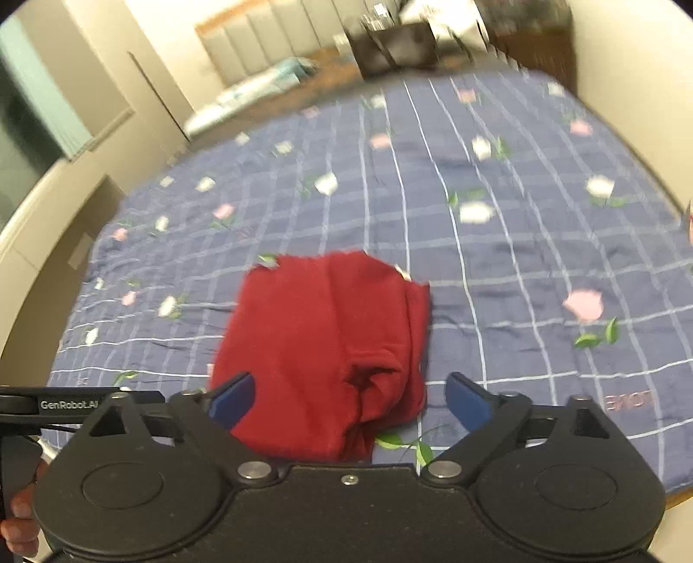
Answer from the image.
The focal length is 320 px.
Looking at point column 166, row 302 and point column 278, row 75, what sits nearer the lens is point column 166, row 302.
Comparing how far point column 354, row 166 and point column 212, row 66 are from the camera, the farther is point column 212, row 66.
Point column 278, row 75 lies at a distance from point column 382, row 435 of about 59.4 in.
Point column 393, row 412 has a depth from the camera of 11.4 in.
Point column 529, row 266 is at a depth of 13.1 in.
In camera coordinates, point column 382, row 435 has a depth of 11.3 in.
